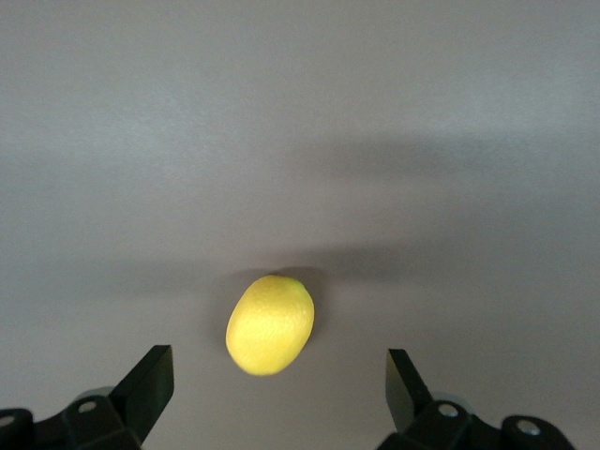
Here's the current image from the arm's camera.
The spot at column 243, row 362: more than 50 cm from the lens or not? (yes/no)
no
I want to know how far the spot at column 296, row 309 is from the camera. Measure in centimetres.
about 27.1 cm
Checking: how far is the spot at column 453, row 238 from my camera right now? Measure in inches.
about 12.1 in
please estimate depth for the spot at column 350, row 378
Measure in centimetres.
about 33.5 cm
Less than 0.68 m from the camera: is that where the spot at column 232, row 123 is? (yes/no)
yes
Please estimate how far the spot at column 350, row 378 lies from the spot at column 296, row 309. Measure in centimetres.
about 11.2 cm
